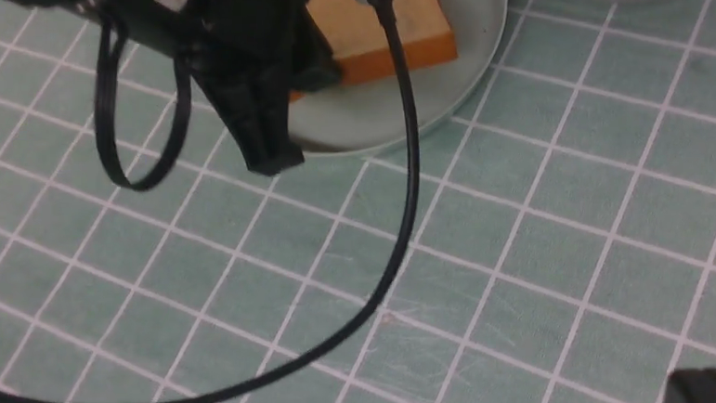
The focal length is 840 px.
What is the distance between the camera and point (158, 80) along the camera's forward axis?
563 mm

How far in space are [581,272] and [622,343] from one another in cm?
4.2

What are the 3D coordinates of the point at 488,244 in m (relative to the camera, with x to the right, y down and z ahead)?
(0.070, 0.023, 0.446)

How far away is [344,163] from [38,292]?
0.199m

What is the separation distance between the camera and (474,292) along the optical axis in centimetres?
43.6

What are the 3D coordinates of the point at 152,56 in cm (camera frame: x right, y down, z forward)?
(-13.6, -9.7, 57.4)

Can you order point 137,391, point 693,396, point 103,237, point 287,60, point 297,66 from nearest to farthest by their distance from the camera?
point 693,396, point 287,60, point 297,66, point 137,391, point 103,237

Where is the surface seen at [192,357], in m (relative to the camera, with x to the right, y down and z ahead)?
(-0.091, 0.086, 0.466)

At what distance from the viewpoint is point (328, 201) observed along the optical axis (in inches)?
19.13

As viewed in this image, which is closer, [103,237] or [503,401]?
[503,401]

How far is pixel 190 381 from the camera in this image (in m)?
0.460

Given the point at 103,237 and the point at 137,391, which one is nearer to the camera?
the point at 137,391

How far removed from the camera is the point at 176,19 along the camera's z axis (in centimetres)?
34.5

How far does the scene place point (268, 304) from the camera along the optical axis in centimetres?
46.7

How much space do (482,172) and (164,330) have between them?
0.199m

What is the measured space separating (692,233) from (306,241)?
20.6cm

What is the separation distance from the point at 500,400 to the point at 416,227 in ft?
0.351

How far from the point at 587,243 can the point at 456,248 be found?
2.71 inches

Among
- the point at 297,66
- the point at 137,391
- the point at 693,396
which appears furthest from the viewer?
the point at 137,391

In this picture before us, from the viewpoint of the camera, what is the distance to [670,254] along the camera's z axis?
415 millimetres

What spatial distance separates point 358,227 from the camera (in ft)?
1.548

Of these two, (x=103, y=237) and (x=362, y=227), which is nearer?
(x=362, y=227)

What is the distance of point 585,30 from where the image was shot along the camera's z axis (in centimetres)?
48.8
